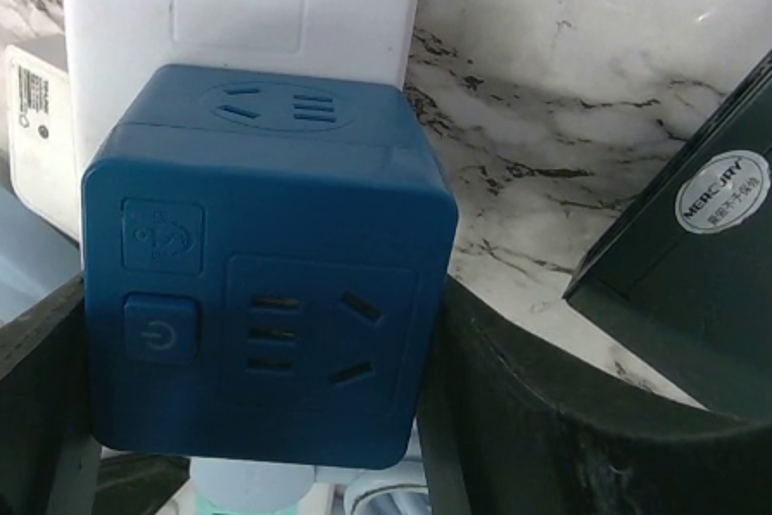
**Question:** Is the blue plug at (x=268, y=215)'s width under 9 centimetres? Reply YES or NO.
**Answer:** YES

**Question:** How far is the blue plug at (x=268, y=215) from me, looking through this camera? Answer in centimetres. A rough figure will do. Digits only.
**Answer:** 11

